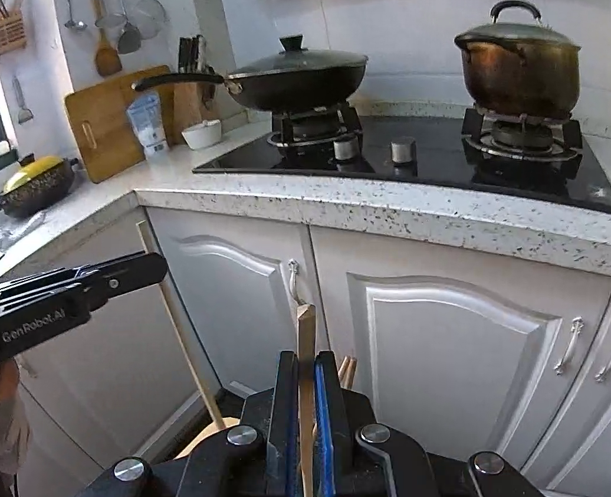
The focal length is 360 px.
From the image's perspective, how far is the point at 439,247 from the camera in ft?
1.450

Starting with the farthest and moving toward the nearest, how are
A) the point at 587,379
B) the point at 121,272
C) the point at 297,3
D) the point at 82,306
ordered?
the point at 297,3 > the point at 587,379 > the point at 121,272 > the point at 82,306

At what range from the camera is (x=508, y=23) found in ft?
1.403

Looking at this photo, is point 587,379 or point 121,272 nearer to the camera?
point 121,272

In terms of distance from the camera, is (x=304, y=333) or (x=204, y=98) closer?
(x=304, y=333)

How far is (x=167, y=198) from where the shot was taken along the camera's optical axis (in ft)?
2.213

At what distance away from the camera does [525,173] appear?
451 millimetres

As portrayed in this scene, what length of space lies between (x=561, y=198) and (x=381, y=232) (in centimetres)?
24.5

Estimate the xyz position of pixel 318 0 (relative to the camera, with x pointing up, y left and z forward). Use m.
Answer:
(0.714, -0.040, 0.867)

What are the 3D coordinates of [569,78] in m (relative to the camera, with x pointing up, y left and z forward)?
(0.277, -0.418, 0.417)

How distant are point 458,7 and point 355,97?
402 millimetres

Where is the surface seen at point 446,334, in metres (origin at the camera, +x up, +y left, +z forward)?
(-0.127, -0.212, 0.507)

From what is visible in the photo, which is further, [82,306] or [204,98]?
[204,98]

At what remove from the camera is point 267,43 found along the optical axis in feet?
3.358

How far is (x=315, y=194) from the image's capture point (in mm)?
499

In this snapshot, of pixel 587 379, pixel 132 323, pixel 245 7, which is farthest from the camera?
pixel 245 7

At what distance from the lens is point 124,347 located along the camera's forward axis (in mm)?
788

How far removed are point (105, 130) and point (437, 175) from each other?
89.6cm

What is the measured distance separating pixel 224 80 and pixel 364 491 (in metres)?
0.733

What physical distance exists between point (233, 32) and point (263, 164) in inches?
28.58

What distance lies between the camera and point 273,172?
0.612 metres

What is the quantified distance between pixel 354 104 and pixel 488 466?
1.038 m

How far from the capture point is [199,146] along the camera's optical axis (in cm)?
94.1
